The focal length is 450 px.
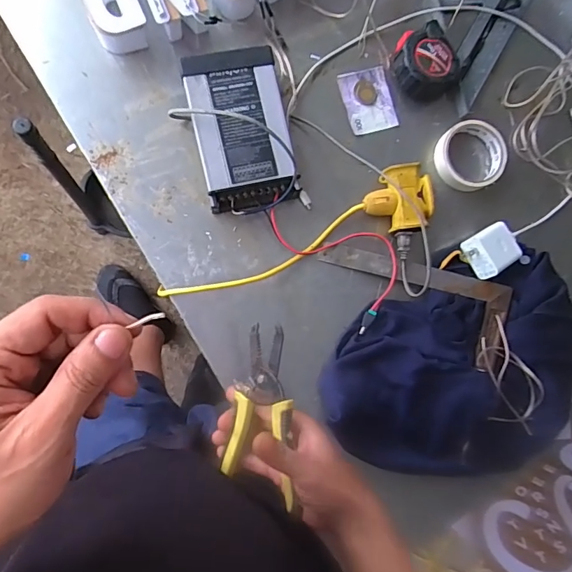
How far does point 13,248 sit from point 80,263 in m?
0.190

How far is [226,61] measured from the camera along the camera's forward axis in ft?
1.730

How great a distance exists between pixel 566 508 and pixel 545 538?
0.100 m

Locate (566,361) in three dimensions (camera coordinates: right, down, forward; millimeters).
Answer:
(381, 102, 605)

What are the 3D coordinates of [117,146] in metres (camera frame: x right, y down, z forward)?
(-0.207, -0.172, 0.549)

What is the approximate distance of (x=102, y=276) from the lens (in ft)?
4.079

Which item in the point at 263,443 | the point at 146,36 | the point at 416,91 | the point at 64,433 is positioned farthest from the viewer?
the point at 416,91

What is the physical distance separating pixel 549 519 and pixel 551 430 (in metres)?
0.831

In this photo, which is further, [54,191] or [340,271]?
[54,191]

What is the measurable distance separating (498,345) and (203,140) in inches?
17.33

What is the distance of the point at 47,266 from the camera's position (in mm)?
1248

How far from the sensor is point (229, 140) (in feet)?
1.696

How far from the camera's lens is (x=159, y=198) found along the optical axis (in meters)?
0.551

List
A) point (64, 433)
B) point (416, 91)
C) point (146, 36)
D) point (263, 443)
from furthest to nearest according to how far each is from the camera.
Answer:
point (416, 91), point (146, 36), point (263, 443), point (64, 433)

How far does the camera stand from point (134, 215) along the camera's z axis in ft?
1.789

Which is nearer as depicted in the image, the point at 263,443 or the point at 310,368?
the point at 263,443

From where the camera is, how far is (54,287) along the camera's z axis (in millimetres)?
1244

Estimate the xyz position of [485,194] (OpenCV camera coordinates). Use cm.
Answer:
(27.3, -12.5, 61.0)

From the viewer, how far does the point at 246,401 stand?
1.367ft

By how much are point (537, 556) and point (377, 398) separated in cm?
93.8

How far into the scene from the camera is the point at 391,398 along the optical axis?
0.550m

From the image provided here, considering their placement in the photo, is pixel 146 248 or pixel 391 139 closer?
pixel 146 248

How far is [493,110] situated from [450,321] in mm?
324
